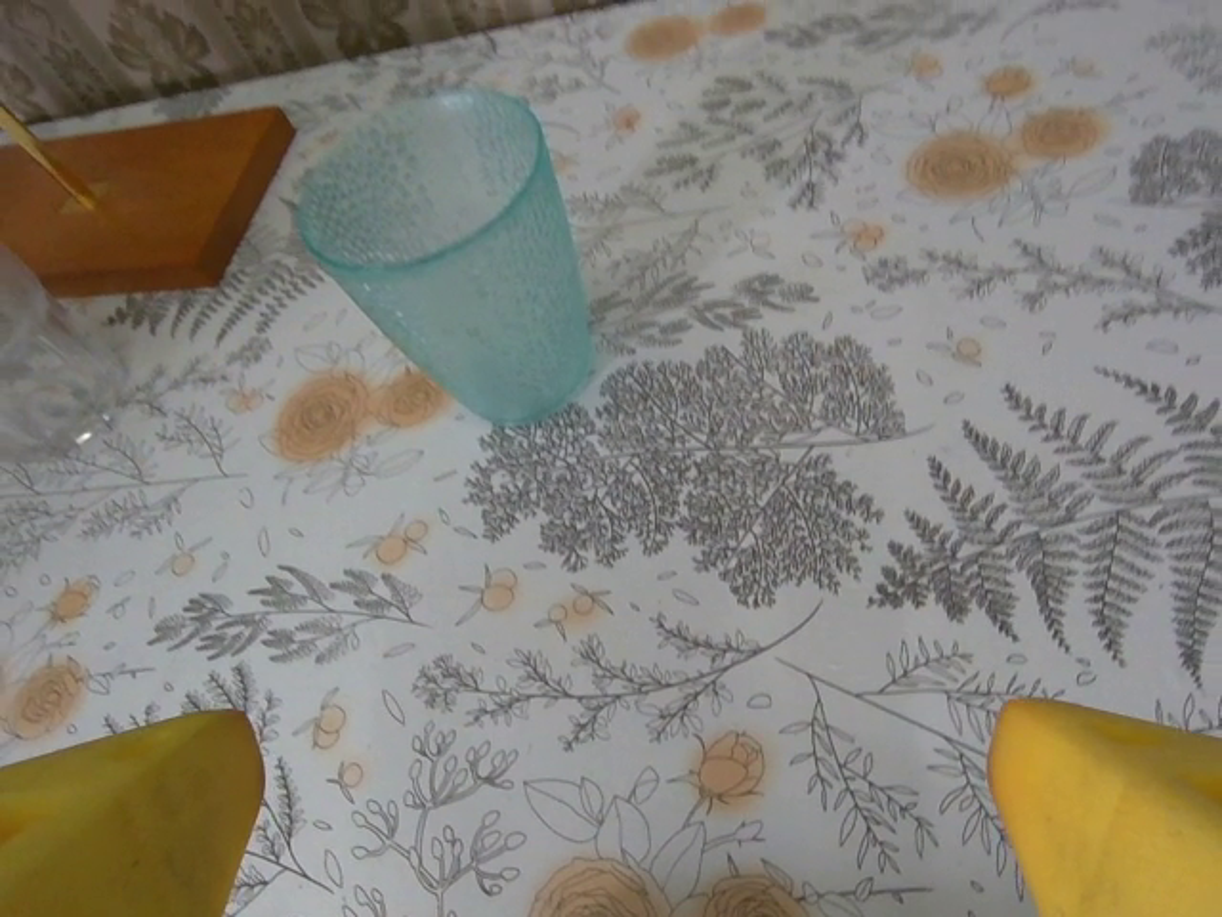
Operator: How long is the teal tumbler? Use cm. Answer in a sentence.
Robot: At its longest, the teal tumbler measures roughly 11.1 cm.
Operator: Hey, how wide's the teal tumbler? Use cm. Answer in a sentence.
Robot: The estimated width of the teal tumbler is 6.7 cm.
